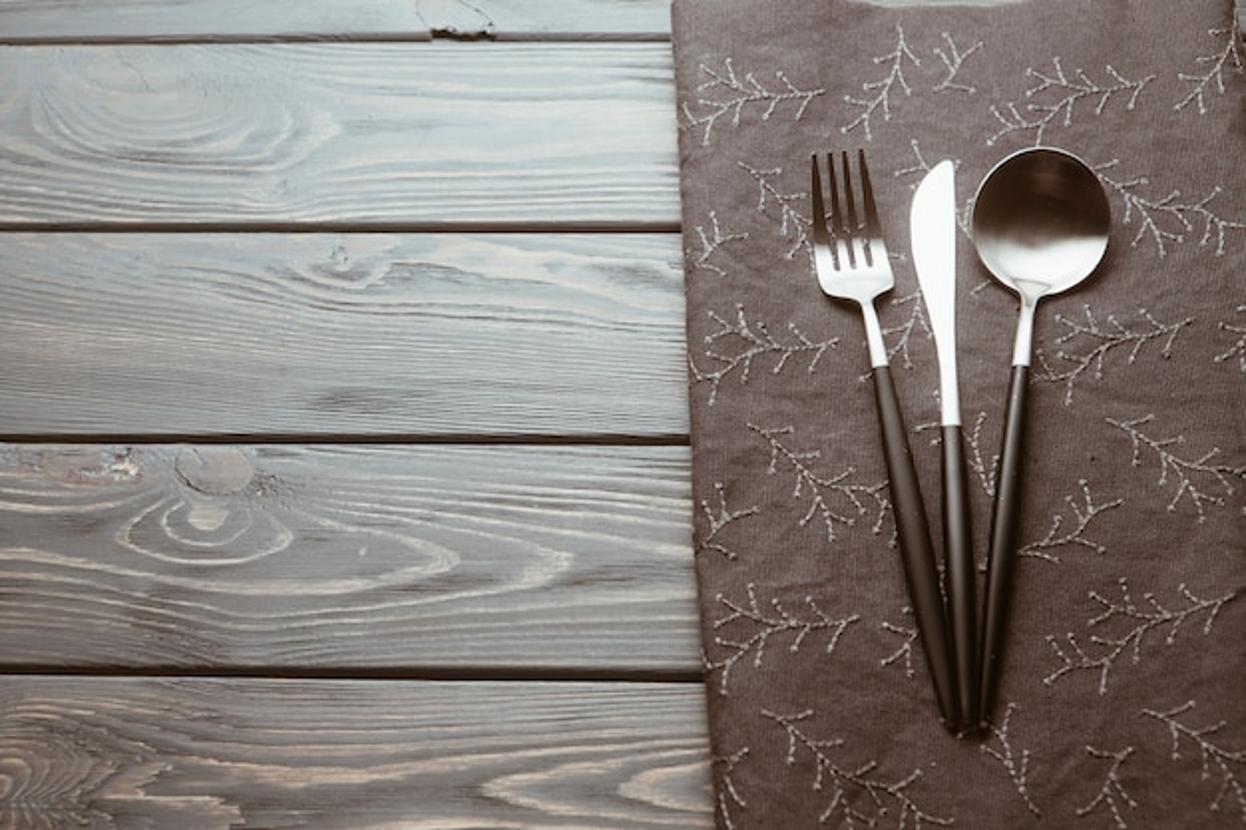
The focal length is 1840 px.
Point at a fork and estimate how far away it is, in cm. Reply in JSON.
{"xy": [864, 285], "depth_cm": 67.9}
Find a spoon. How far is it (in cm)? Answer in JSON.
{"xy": [1034, 263], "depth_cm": 68.0}
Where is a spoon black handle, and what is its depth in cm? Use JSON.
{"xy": [1002, 548], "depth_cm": 64.0}
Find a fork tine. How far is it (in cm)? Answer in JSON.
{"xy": [870, 211], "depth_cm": 68.8}
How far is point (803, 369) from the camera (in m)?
0.676
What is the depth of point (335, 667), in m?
0.666
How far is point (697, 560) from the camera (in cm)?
66.2
